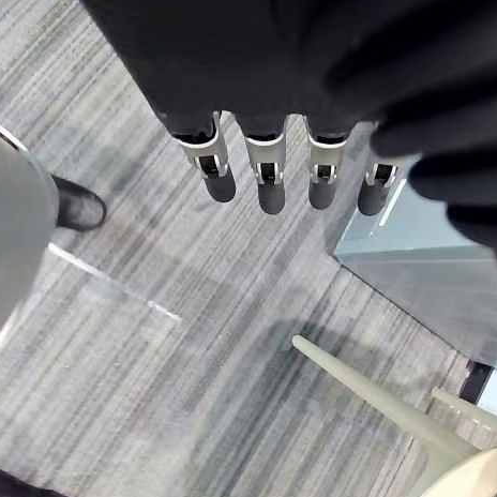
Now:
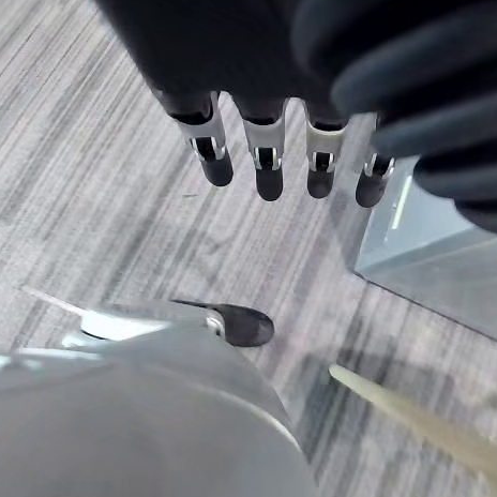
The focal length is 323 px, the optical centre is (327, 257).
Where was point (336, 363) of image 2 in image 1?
[300, 334]
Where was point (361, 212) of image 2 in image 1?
[350, 200]
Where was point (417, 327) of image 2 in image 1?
[374, 312]
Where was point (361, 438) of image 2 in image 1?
[308, 401]
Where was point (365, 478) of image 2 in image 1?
[305, 433]
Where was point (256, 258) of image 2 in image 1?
[242, 224]
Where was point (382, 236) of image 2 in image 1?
[369, 230]
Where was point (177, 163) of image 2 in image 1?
hidden
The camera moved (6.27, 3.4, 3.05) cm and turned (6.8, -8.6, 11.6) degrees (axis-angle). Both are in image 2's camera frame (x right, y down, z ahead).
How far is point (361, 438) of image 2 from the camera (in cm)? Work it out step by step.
In image 1: (308, 401)
Lens distortion: small
Corrected for the turn = (308, 401) rotated by (-6.8, 8.6, -11.6) degrees = (392, 447)
Disparity in x = 392 - 361 = 31 px
Pixels from centre = 392 - 327 = 65 px
Depth = (focal length * move right - pixels from centre * move ahead) / disparity = (323 * 6.27 - 65 * 3.05) / 31 = (2025.21 - 198.25) / 31 = 1826.96 / 31 = 58.9 cm
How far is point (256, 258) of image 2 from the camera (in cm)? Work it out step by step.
In image 1: (242, 224)
Lens distortion: small
Corrected for the turn = (242, 224) rotated by (-6.8, 8.6, -11.6) degrees = (291, 275)
Disparity in x = 291 - 256 = 35 px
Pixels from centre = 291 - 327 = -36 px
Depth = (focal length * move right - pixels from centre * move ahead) / disparity = (323 * 6.27 - (-36) * 3.05) / 35 = (2025.21 - (-109.8)) / 35 = 2135.01 / 35 = 61.0 cm
